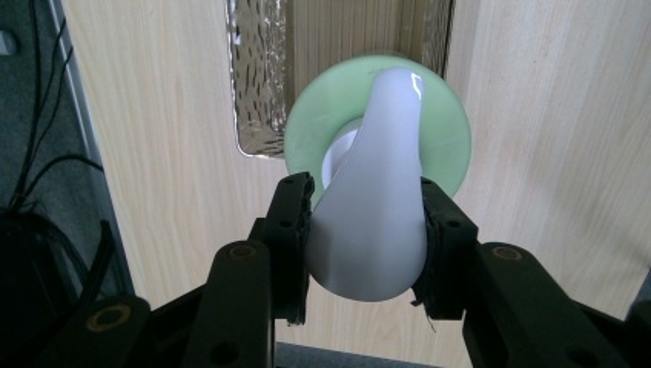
### The pale wood table seen at (169,154) is it farther from camera than the pale green bottle seen at (449,138)? Answer yes or no.
yes

### The surface at (567,193) is it farther from camera than the surface at (103,230)? Answer yes or no.
no

### The surface at (450,59) is it farther from camera than the surface at (49,141)? Answer yes or no.
no

### Say whether the surface at (571,224) is located less than 7.8 inches from the camera that shot this. Answer yes or no.
no

### Can you measure the pale green bottle seen at (449,138) to the pale wood table seen at (169,154)? Roughly is fine.
13 inches

### Guess how far the surface at (567,108) is from the lens. Roughly is fine.
11 inches

### In this picture, how far from the camera is the surface at (608,152)? Roughly is fine.
12 inches

### Please give distance of the surface at (567,108) from the surface at (49,141). Roughly is fine.
59 inches

